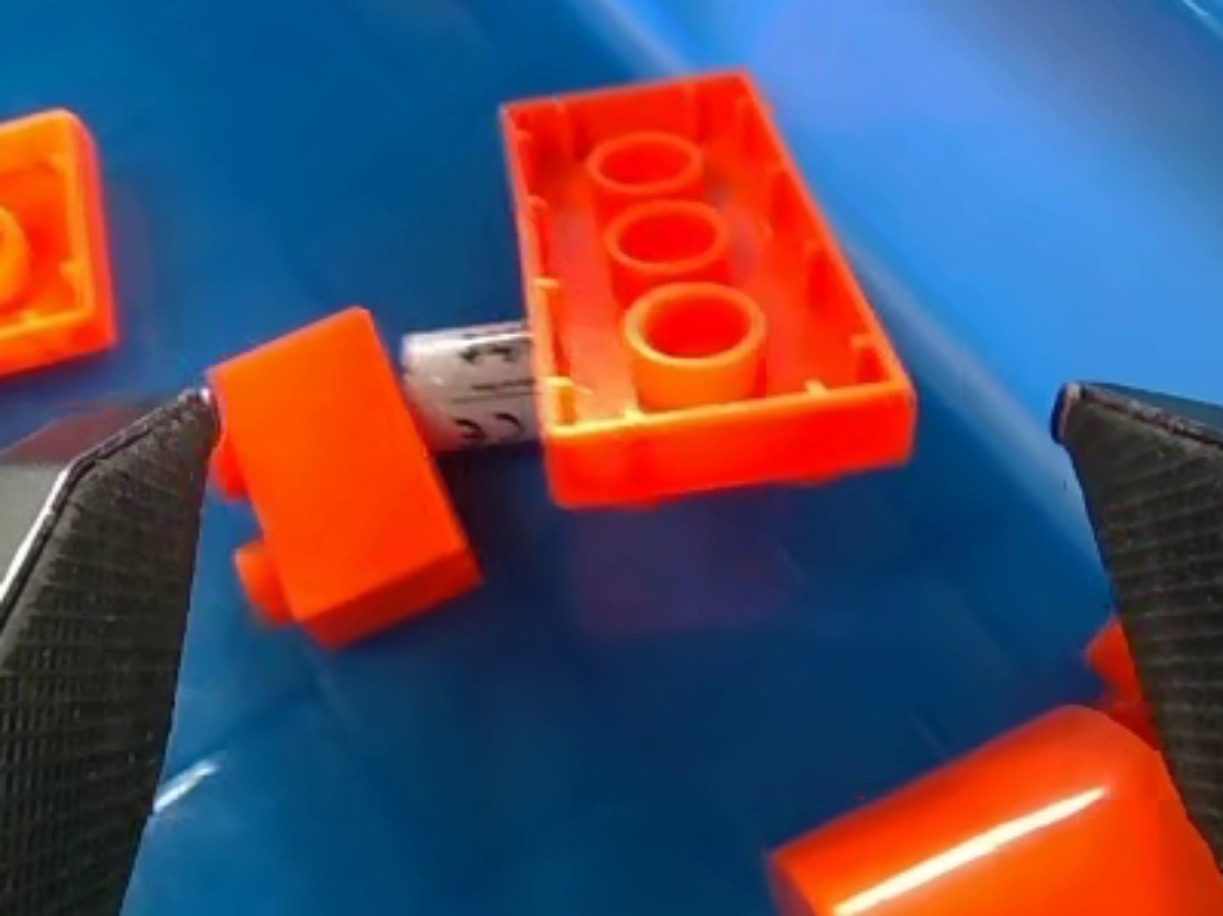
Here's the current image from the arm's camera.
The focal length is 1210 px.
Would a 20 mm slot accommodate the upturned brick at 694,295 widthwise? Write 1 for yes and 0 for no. 0
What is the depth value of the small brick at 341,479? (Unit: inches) 5.1 in
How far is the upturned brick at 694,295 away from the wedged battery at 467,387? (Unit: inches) 1.1 in
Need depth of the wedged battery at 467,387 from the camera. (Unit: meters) 0.138 m
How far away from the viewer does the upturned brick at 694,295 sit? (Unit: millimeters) 123 mm
